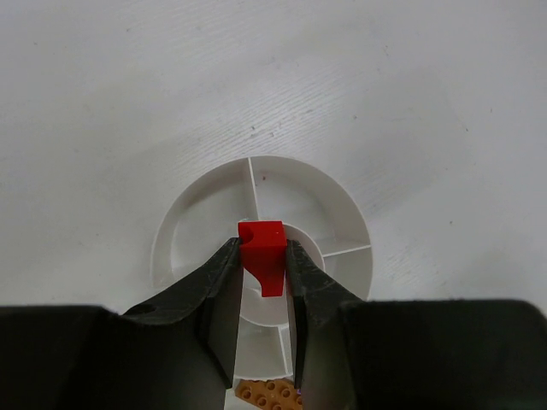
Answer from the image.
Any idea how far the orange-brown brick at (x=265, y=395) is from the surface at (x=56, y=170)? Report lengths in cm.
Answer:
Somewhere around 26.8 centimetres.
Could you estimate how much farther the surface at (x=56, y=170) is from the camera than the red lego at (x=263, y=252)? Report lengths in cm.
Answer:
Just about 14.0 centimetres.
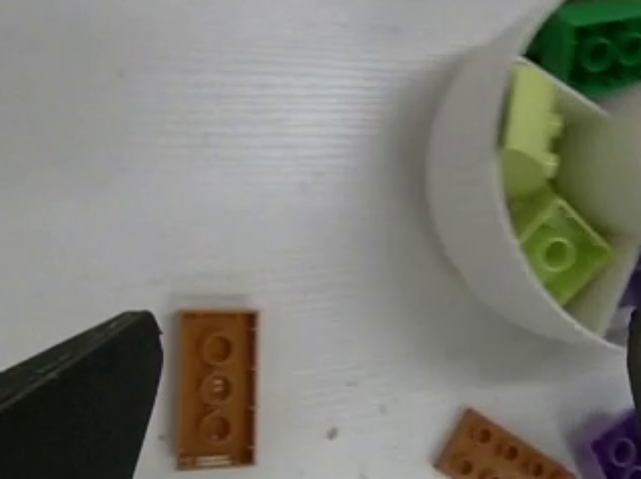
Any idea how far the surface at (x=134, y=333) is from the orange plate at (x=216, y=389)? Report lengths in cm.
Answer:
Somewhere around 18.9 centimetres.
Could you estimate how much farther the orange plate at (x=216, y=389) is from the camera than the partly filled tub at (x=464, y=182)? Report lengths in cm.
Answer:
Just about 4.5 centimetres.
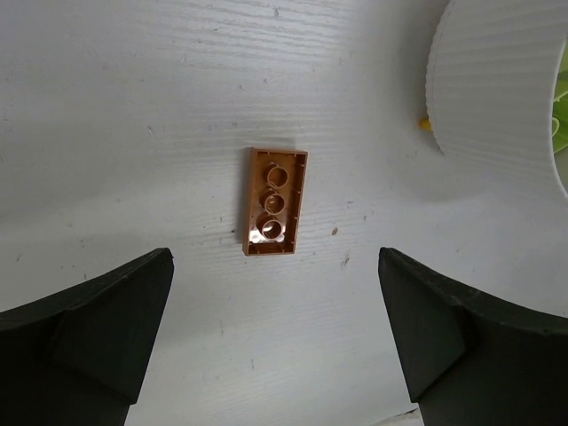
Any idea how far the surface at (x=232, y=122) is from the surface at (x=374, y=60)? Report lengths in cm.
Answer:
Somewhere around 9.5 centimetres.
